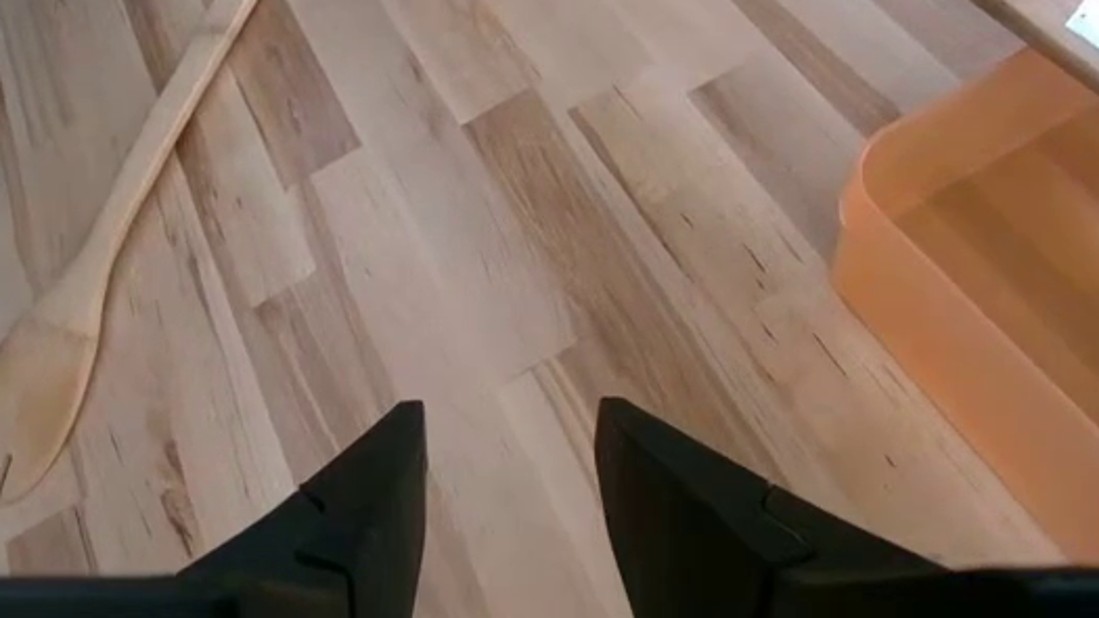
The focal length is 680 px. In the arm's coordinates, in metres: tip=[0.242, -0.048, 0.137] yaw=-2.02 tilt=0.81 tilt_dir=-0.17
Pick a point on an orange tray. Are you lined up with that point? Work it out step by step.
Orange tray: at (976, 210)
Spot straight below the gripper: (605, 517)
Offset right in the picture ≈ 0.144 m
Offset up in the picture ≈ 0.105 m
Picture right, in the arm's axes = (cos(yaw), sin(yaw)) = (cos(-2.02), sin(-2.02)) = (-0.434, -0.901)
Picture up, in the arm's axes = (-sin(yaw), cos(yaw)) = (0.901, -0.434)
Move = offset right × picture right + offset up × picture up = 0.144 × (-0.434, -0.901) + 0.105 × (0.901, -0.434) = (0.032, -0.175) m
Goal = tip + move = (0.242, -0.048) + (0.032, -0.175) = (0.274, -0.223) m
Distance to move = √(0.032² + (-0.175)²) = 0.178 m
Lined up (within 0.02 m)? 0.178 ≥ 0.02, so no
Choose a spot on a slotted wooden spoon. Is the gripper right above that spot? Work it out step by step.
Slotted wooden spoon: at (21, 405)
Spot straight below the gripper: (605, 517)
Offset right in the picture ≈ -0.258 m
Offset up in the picture ≈ 0.053 m
Picture right, in the arm's axes = (cos(yaw), sin(yaw)) = (cos(-2.02), sin(-2.02)) = (-0.434, -0.901)
Picture up, in the arm's axes = (-sin(yaw), cos(yaw)) = (0.901, -0.434)
Move = offset right × picture right + offset up × picture up = -0.258 × (-0.434, -0.901) + 0.053 × (0.901, -0.434) = (0.160, 0.209) m
Goal = tip + move = (0.242, -0.048) + (0.160, 0.209) = (0.402, 0.161) m
Distance to move = √(0.160² + 0.209²) = 0.263 m
Lined up (within 0.02 m)? 0.263 ≥ 0.02, so no
